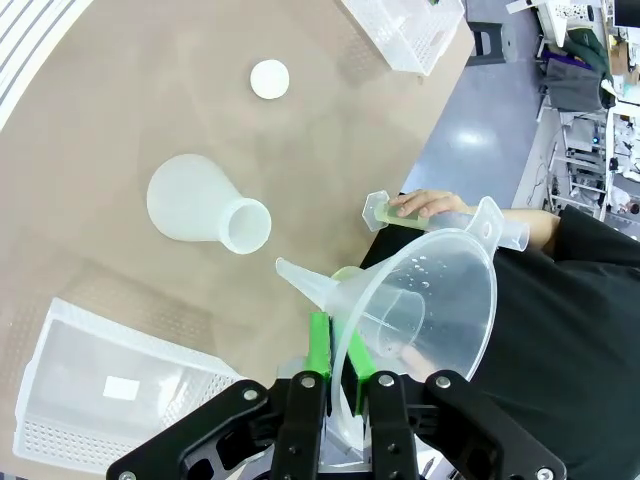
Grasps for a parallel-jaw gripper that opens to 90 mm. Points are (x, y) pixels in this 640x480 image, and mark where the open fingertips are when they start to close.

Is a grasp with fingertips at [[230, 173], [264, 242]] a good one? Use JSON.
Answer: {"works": true}

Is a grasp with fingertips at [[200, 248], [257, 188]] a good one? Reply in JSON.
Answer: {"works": true}

